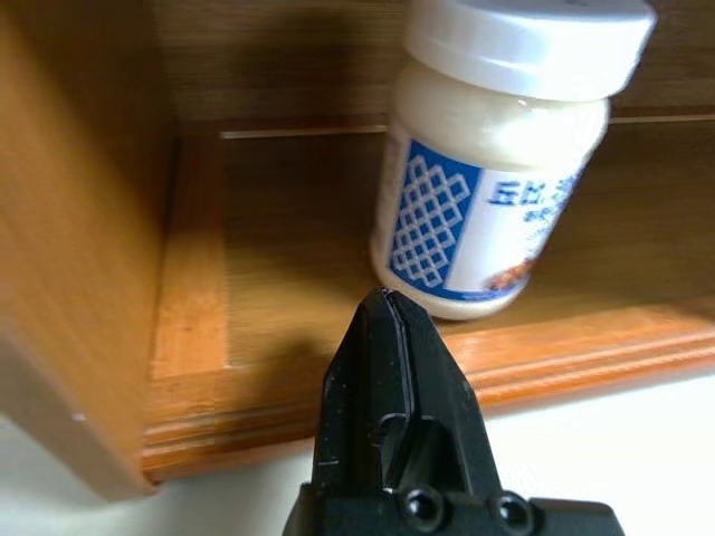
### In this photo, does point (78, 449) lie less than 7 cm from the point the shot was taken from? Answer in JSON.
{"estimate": false}

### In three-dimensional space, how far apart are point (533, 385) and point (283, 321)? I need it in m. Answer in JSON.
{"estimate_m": 0.080}

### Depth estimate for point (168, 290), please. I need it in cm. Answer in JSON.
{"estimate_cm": 14.6}

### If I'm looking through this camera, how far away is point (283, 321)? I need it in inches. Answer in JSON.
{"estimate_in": 5.6}

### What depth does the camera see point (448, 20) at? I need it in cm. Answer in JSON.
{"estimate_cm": 9.2}

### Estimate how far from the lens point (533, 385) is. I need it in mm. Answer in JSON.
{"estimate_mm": 133}

